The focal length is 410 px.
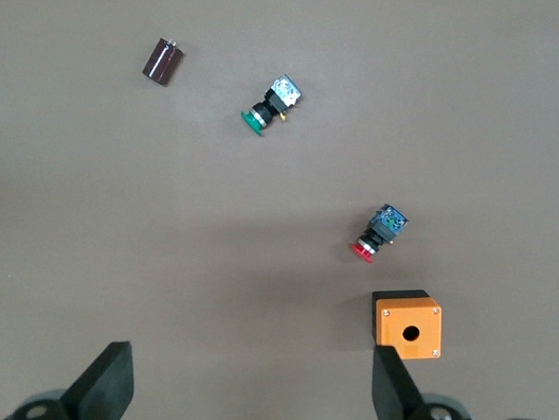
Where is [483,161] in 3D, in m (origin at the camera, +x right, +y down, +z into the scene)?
(0.277, -0.066, 0.551)

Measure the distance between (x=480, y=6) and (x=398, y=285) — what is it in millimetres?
386

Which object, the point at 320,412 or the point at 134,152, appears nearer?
the point at 134,152

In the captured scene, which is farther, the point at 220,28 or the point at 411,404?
the point at 220,28

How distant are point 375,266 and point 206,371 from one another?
11.57 inches

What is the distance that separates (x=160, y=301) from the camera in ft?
1.960

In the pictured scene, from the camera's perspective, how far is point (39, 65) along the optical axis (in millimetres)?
547

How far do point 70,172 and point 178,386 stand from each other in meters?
0.350

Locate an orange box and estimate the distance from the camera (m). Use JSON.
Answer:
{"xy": [408, 321], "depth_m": 0.525}

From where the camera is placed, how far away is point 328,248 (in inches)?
22.74

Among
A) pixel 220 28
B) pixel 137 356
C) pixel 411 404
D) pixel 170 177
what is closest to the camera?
pixel 411 404

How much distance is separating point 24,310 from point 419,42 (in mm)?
673

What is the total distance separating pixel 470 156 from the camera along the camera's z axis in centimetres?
55.1

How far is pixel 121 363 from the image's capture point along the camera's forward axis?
0.141 metres

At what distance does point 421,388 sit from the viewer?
608mm

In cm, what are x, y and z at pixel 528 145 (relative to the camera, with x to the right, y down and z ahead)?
(33.8, -8.7, 54.6)

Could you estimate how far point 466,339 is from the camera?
1.948 ft

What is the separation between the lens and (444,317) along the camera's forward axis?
23.21 inches
